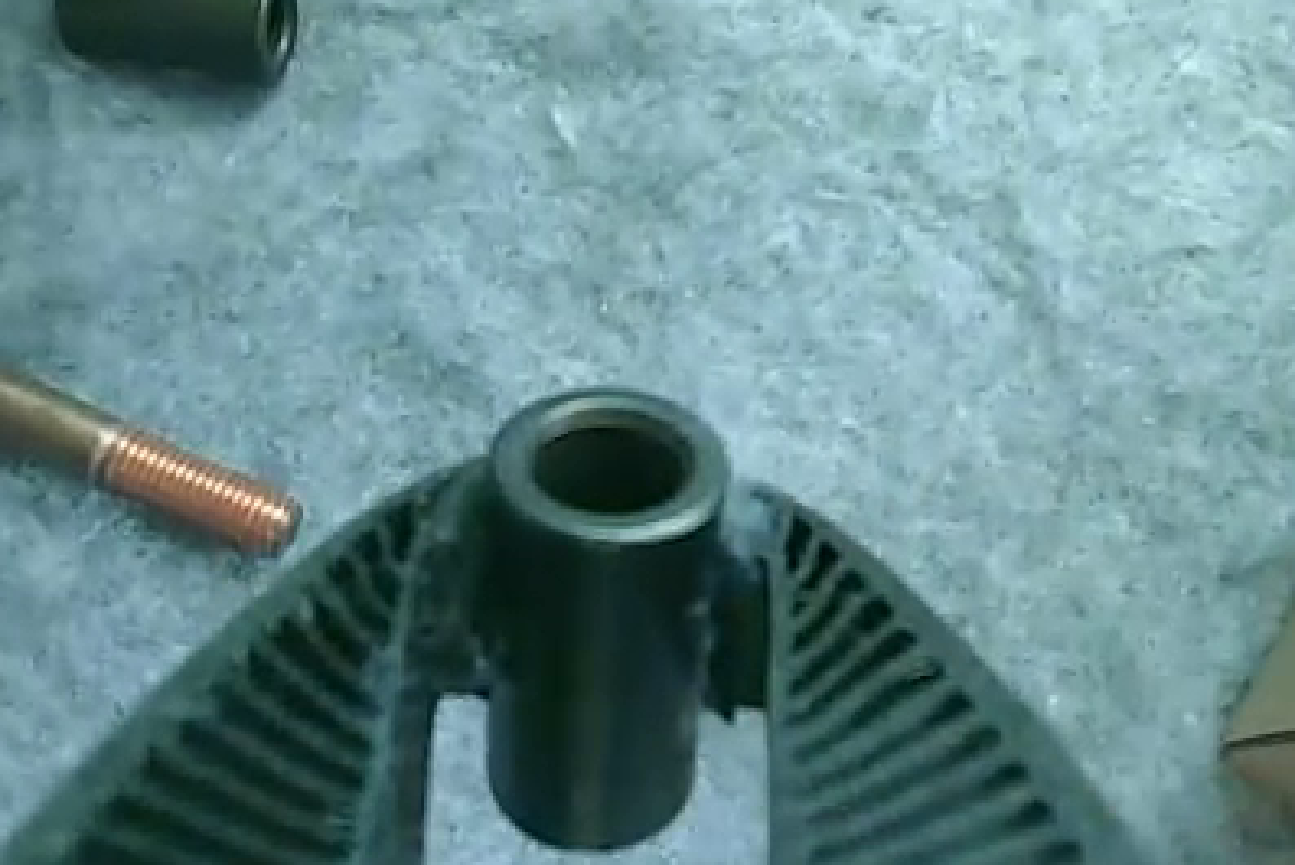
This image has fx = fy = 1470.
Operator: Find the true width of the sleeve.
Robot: Roughly 2.0 centimetres.
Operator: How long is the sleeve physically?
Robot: Roughly 3.8 centimetres.
